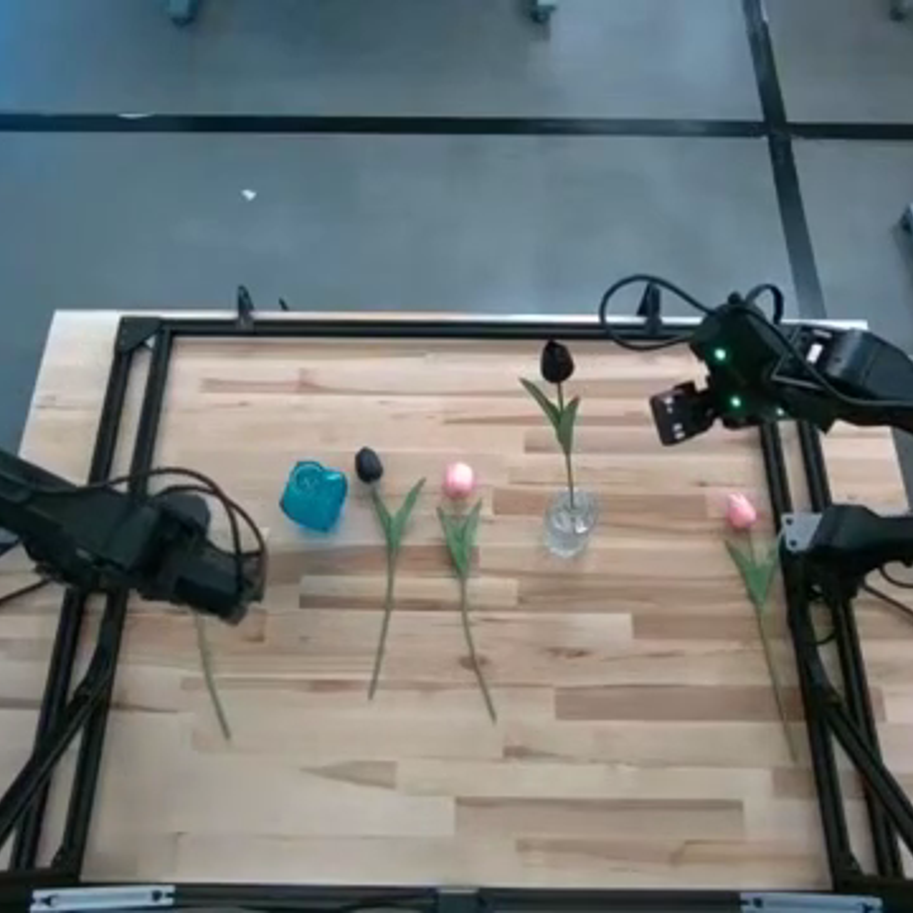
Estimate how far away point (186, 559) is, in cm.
77.4
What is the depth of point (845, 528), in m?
0.897
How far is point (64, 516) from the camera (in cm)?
71.1
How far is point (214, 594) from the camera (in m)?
0.773
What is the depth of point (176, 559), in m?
0.765
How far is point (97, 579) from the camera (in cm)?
88.8
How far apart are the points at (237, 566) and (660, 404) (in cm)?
46.3
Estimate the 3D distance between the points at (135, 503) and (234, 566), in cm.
11.5
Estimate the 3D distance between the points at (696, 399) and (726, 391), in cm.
4.1
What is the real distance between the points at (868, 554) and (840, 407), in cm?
26.7
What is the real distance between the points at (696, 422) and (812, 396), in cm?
15.7
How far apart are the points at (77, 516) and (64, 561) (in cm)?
20.9
